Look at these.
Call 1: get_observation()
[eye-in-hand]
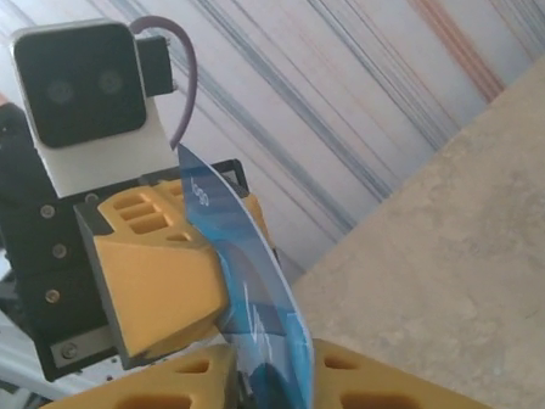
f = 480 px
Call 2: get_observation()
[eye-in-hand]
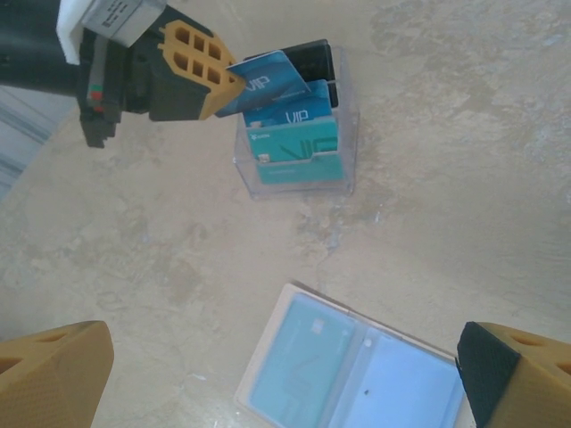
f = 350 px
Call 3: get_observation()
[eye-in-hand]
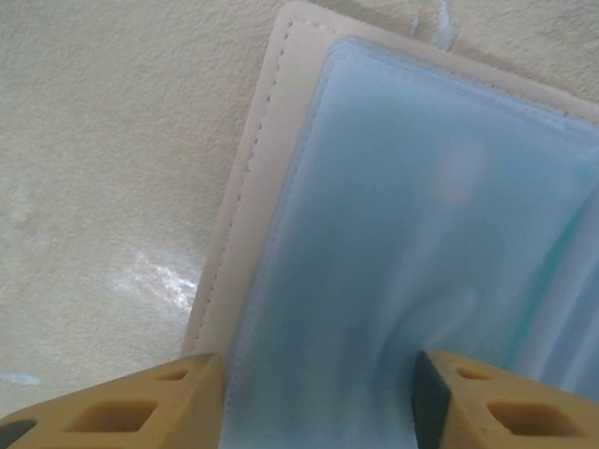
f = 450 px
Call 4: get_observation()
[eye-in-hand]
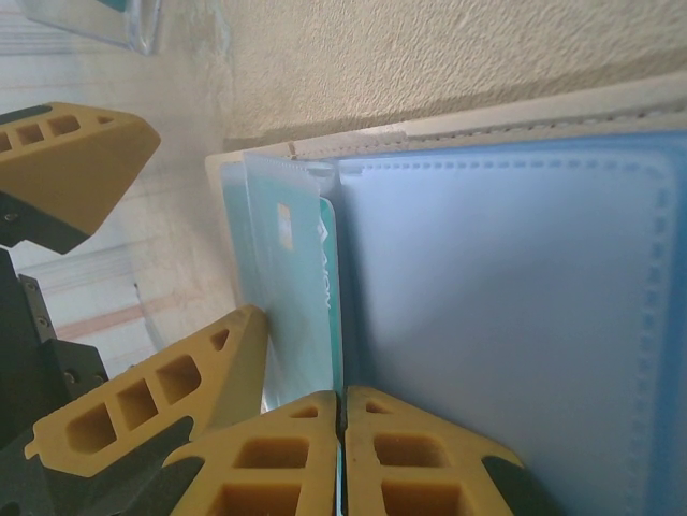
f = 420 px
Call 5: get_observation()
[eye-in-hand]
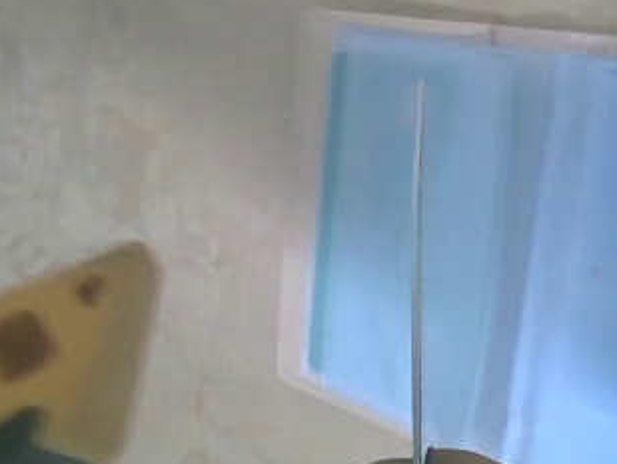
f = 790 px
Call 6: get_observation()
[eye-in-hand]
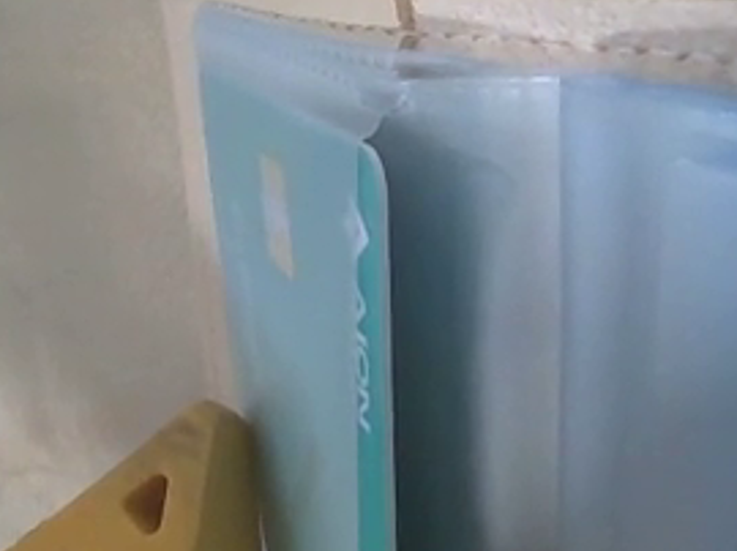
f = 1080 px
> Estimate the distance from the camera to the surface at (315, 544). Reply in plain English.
That's 11.1 cm.
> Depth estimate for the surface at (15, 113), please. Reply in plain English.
The depth is 20.2 cm.
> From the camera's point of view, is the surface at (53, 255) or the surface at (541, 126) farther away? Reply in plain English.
The surface at (53, 255) is further.
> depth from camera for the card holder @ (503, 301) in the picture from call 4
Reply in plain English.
Close to 5.9 cm.
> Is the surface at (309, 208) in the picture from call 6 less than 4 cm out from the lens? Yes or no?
no
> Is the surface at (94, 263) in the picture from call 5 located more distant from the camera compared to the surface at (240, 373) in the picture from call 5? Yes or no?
no
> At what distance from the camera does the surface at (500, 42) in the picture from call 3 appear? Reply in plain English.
That's 8.5 cm.
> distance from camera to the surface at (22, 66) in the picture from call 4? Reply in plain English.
Somewhere near 55.7 cm.
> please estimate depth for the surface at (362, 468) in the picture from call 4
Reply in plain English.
Maybe 6.1 cm.
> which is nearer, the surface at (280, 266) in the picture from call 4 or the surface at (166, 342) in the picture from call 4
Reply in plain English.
The surface at (280, 266) in the picture from call 4 is closest.
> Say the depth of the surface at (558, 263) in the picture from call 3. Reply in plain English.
Roughly 8.6 cm from the viewpoint.
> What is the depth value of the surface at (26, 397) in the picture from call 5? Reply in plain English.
Maybe 12.9 cm.
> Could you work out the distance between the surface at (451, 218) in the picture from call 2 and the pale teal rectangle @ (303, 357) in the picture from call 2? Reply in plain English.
Straight line: 16.0 cm.
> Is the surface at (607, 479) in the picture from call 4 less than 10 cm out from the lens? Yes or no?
yes
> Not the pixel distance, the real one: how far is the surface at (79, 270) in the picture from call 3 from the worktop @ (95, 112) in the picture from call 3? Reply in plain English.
Around 3.8 cm, point to point.
